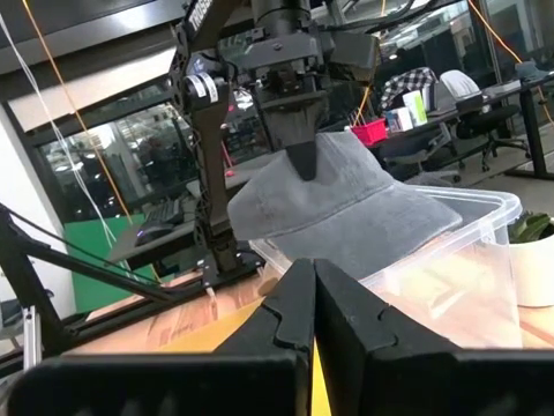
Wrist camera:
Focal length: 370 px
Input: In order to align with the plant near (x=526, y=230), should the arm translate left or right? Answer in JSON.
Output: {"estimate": "right"}
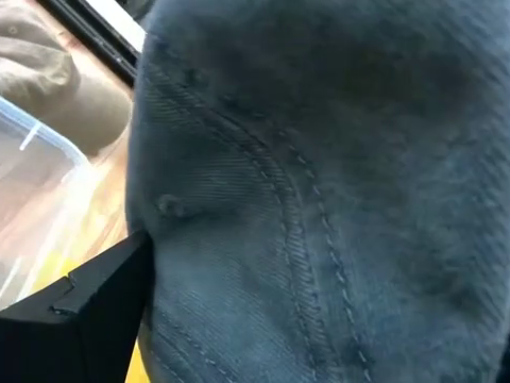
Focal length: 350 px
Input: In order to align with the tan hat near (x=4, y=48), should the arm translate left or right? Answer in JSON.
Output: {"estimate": "left"}
